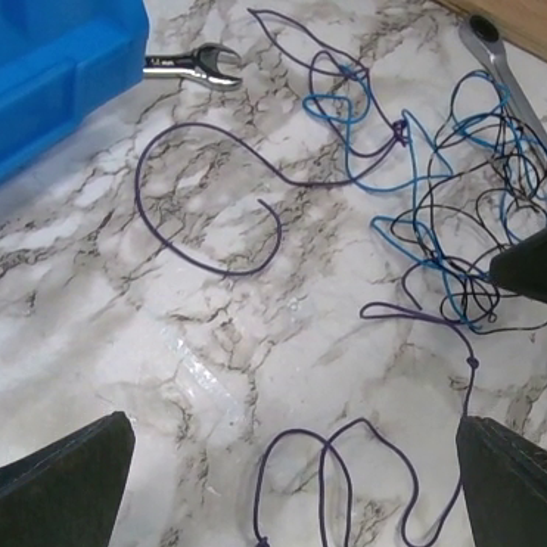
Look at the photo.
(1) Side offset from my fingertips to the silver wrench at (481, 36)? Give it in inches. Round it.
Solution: Centering the tool tip on the silver wrench at (481, 36) calls for a sideways translation of 5 in right.
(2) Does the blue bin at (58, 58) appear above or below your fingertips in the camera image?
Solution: The blue bin at (58, 58) appears above the fingertips in the camera image.
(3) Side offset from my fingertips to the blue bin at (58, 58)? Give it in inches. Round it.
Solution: Centering the tool tip on the blue bin at (58, 58) calls for a sideways translation of 4 in left.
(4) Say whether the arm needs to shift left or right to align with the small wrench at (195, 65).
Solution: In this image, the small wrench at (195, 65) sits on the gripper's left.
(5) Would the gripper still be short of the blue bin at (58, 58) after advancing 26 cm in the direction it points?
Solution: No
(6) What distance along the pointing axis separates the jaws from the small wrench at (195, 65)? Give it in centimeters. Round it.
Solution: Counting only the direction the gripper points, the small wrench at (195, 65) is ahead of the jaw tips by 25 cm.
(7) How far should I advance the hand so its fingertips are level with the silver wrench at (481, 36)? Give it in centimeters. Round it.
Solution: Projected onto the approach axis, the distance from the fingertips to the silver wrench at (481, 36) comes to 37 cm.
